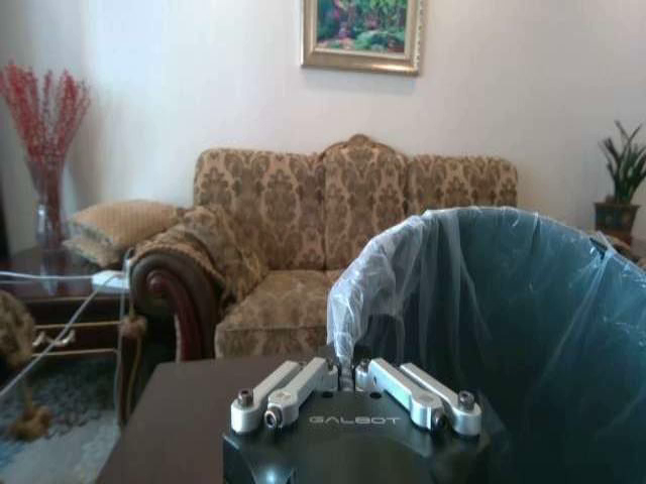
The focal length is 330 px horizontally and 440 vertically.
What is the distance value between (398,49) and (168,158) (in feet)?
5.441

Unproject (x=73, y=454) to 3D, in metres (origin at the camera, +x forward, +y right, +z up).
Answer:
(1.348, -1.064, -0.666)

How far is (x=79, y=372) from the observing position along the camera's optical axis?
167.7 centimetres

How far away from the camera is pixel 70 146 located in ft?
6.671

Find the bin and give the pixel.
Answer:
(504,334)

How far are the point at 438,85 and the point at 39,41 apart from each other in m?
2.555

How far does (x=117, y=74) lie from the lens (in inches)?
79.95

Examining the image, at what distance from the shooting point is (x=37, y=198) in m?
1.830

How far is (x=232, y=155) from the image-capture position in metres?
1.936

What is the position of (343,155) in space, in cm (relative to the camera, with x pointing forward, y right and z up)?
(209.1, 9.4, 41.0)

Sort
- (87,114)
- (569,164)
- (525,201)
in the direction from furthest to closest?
(569,164)
(525,201)
(87,114)

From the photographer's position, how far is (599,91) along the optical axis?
2.618m

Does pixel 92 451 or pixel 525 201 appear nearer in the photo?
pixel 92 451

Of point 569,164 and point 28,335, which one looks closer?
point 28,335

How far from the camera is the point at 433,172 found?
2.147 m

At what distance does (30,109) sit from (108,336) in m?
1.167

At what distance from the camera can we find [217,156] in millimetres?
1917

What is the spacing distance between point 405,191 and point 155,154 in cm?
163.1
